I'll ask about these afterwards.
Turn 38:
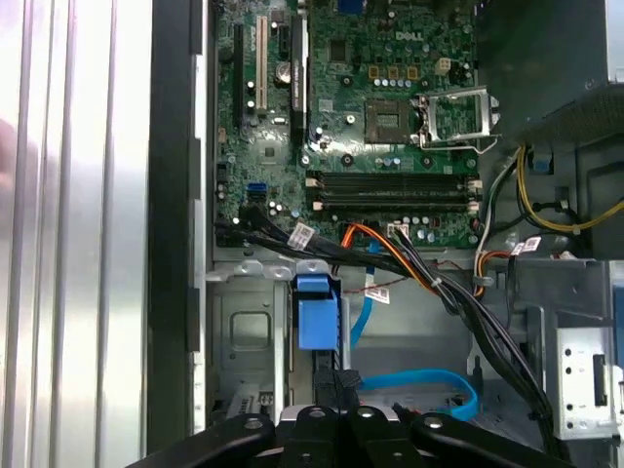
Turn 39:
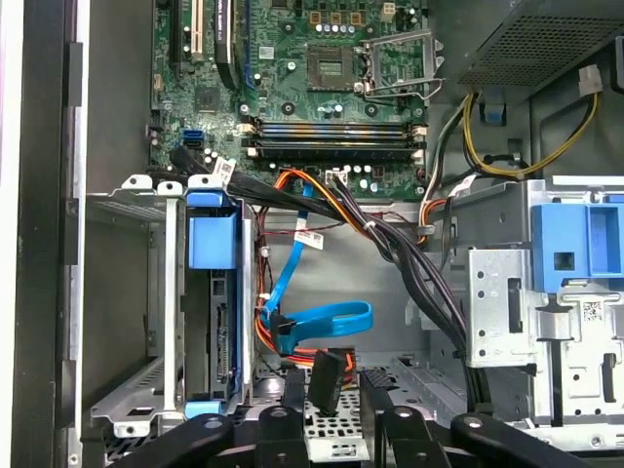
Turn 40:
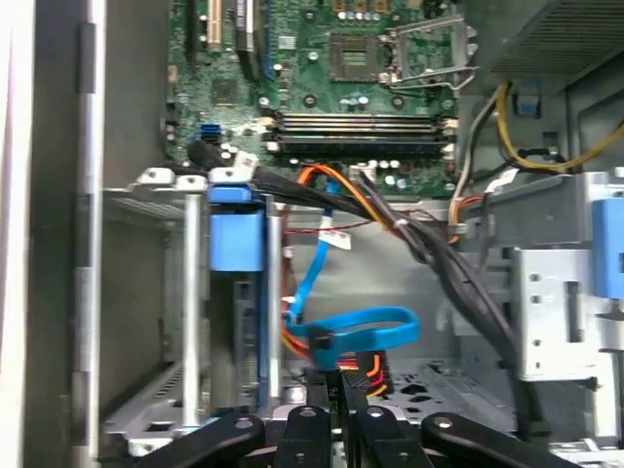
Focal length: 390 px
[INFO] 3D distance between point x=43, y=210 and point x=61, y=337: 53 millimeters
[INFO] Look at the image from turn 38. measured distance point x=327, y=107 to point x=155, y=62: 193 millimeters
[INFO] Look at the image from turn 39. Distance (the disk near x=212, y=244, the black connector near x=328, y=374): 85 millimeters
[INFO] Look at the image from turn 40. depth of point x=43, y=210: 159 millimeters
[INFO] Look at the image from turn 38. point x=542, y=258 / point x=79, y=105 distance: 415 millimeters
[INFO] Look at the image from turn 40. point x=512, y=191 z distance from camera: 236 millimeters
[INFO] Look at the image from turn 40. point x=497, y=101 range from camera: 315 millimeters
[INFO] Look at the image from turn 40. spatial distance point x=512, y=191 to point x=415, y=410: 150 millimeters
